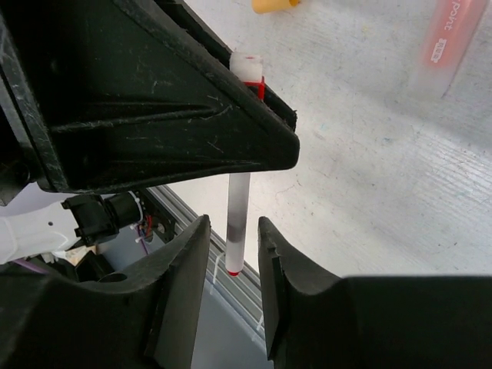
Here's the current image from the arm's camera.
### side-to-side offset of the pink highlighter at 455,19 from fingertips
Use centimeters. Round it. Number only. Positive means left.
-12

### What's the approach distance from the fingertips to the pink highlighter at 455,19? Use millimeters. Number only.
98

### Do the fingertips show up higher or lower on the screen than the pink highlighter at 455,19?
lower

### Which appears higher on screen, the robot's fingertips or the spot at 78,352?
the robot's fingertips

